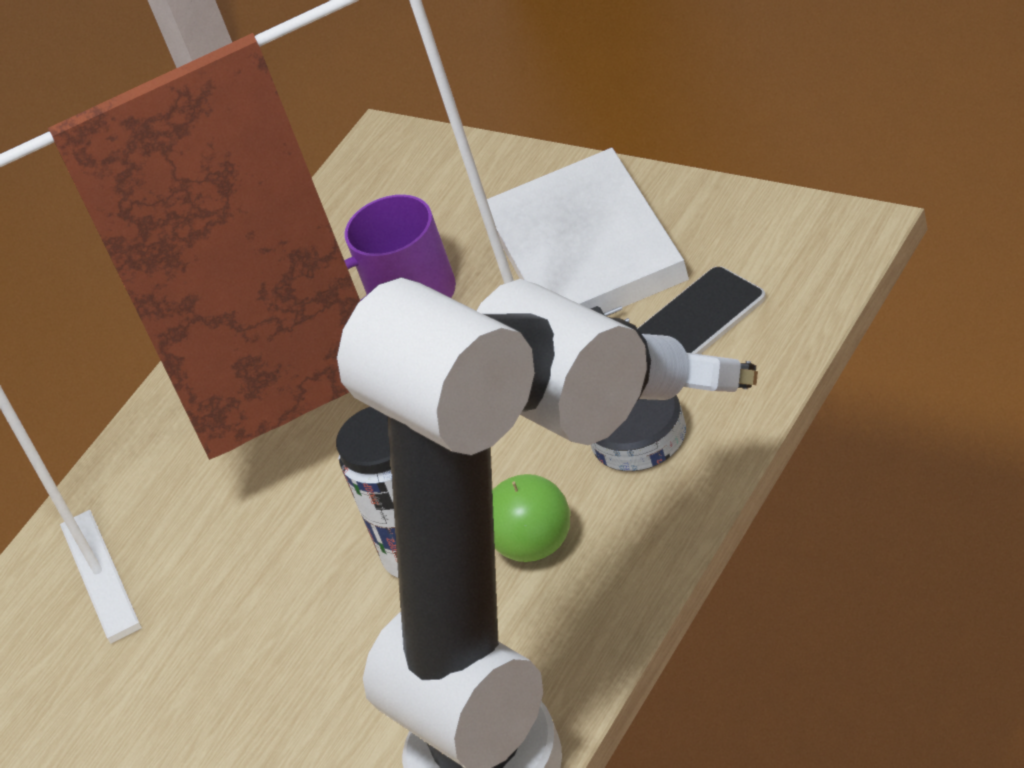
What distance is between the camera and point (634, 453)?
2.033 m

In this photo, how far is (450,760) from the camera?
5.932 ft

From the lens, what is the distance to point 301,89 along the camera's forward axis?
3.997 meters

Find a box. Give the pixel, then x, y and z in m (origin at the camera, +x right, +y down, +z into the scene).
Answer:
(587, 235), at (0.071, -0.141, 2.248)

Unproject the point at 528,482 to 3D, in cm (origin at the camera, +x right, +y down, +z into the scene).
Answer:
(1.4, 8.2, 198.2)

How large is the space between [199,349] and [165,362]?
1.20 inches

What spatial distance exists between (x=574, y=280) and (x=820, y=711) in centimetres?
85.6

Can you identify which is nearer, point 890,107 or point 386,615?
point 386,615

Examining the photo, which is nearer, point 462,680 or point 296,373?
point 462,680

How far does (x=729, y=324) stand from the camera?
2.144 meters

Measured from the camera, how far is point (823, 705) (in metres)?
2.844

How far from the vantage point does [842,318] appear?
6.971ft

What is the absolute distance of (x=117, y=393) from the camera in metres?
3.561

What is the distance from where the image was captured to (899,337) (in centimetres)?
324.6

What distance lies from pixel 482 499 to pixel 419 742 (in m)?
0.270

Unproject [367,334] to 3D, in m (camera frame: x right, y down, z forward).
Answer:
(-0.099, -0.034, 1.627)

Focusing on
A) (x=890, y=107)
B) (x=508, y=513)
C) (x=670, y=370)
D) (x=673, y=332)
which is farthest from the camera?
(x=890, y=107)

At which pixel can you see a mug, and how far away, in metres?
(398, 245), 2.302 metres

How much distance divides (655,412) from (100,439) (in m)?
0.554
